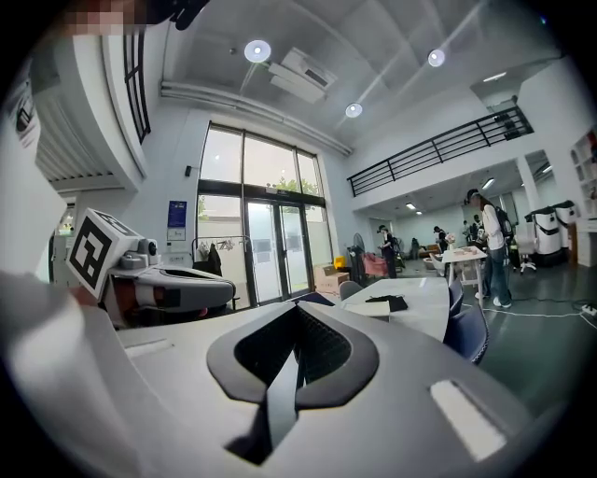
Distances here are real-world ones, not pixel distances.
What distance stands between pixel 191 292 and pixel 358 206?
5.132 metres

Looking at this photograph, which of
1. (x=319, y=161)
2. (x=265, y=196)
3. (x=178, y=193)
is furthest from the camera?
(x=319, y=161)

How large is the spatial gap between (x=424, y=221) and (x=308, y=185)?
488.5cm

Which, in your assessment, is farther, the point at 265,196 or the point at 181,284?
the point at 265,196

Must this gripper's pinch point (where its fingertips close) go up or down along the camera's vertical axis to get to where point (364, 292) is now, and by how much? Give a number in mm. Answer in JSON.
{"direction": "down", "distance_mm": 422}

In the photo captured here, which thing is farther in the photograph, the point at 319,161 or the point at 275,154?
the point at 319,161

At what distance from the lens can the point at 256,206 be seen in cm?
310.6

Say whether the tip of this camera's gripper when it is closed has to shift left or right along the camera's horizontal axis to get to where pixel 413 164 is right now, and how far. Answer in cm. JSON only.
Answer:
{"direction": "right", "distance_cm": 328.1}

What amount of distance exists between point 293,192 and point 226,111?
2724 millimetres

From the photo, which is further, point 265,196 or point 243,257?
point 265,196

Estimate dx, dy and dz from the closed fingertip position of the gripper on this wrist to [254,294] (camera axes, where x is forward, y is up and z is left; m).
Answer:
(2.560, -1.174, 0.932)

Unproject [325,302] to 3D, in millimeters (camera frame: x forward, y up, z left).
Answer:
(989, -508, -189)

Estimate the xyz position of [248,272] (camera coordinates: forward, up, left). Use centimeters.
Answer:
(269.7, -76.1, 104.4)

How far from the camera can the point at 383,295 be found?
888 millimetres

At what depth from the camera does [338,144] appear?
173.50 inches

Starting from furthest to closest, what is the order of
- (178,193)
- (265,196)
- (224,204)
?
(265,196) → (224,204) → (178,193)

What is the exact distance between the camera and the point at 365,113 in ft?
10.859

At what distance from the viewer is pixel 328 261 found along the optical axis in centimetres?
401.8

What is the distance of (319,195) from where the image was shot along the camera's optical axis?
4325 millimetres

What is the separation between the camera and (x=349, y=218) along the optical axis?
4505 millimetres

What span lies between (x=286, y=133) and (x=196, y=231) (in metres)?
3.554

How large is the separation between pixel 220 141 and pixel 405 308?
4.265 m

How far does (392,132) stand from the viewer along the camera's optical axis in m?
3.429

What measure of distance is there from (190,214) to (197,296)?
2638 mm

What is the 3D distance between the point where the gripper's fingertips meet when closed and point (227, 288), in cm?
8.2

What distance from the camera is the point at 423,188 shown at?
9.769ft

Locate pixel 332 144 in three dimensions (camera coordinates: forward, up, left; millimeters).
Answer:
(4359, 3173, -1139)
